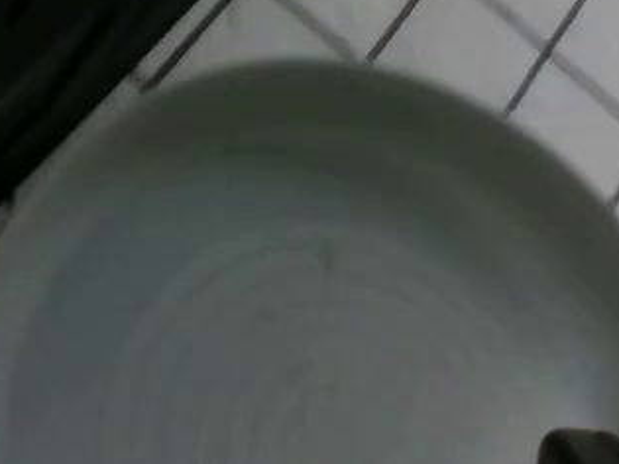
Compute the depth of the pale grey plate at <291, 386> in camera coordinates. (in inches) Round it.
Somewhere near 12 in.
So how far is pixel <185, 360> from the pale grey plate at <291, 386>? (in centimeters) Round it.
approx 3 cm
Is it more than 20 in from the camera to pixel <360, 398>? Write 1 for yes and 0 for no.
0
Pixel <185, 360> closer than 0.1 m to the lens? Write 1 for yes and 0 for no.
0
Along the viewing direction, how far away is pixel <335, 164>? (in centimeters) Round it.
I'd say 33 cm.
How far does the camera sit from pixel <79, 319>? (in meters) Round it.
The camera is 0.28 m from pixel <79, 319>.
